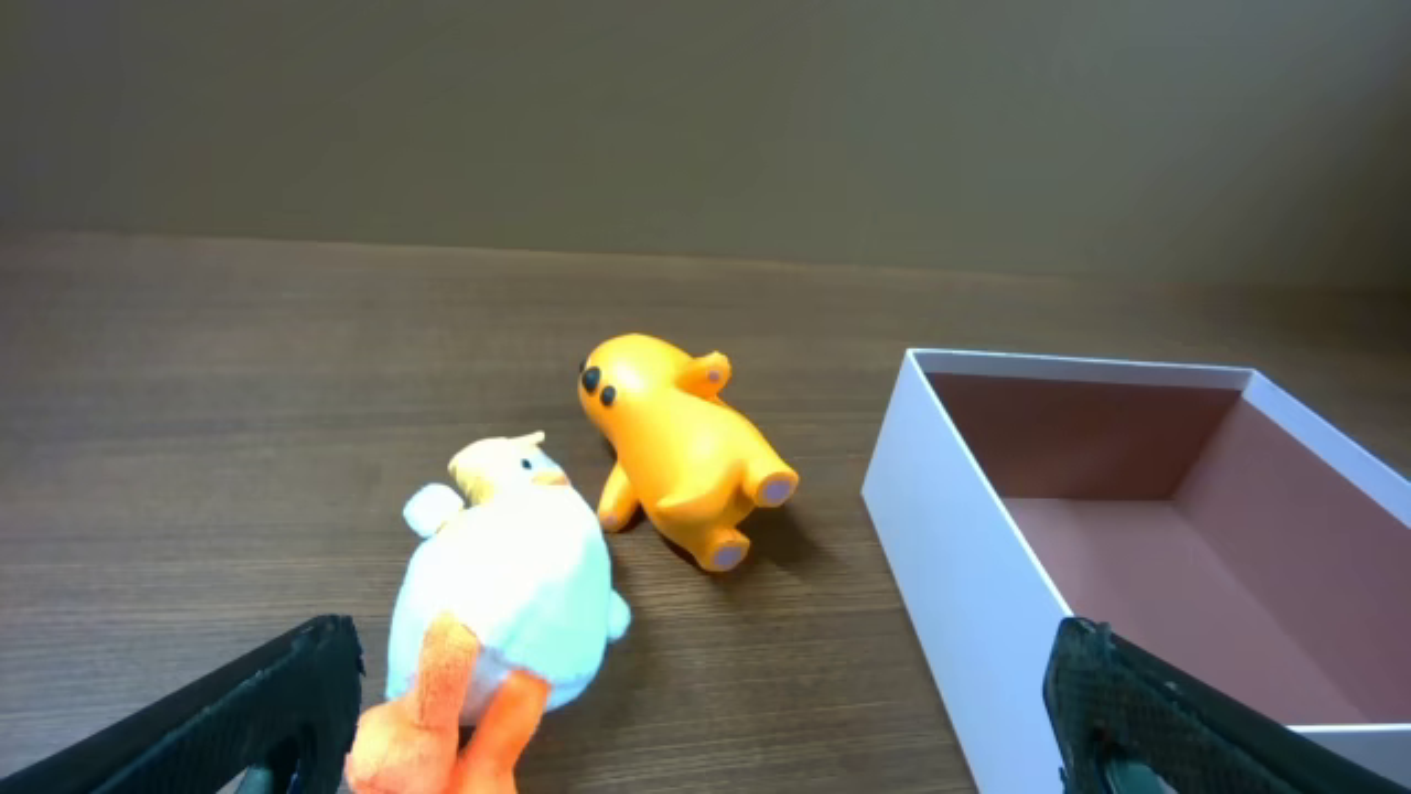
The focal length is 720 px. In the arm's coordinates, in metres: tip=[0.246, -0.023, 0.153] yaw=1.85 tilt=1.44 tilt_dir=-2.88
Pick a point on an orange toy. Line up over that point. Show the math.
Orange toy: at (697, 470)
Going straight down, the gripper lands: below the image
Gap right in the image ≈ 0.009 m
Gap up in the image ≈ 0.177 m
Image right, in the arm's axes = (cos(yaw), sin(yaw)) = (cos(1.85), sin(1.85)) = (-0.276, 0.961)
Image up, in the arm's axes = (-sin(yaw), cos(yaw)) = (-0.961, -0.276)
Move = gap right * image right + gap up * image up = 0.009 * (-0.276, 0.961) + 0.177 * (-0.961, -0.276) = (-0.173, -0.040) m
Goal = tip + move = (0.246, -0.023) + (-0.173, -0.040) = (0.073, -0.063) m
Distance to move = sqrt((-0.173)^2 + (-0.040)^2) = 0.178 m
Already lined up (within 0.02 m)? 0.178 >= 0.02, so no
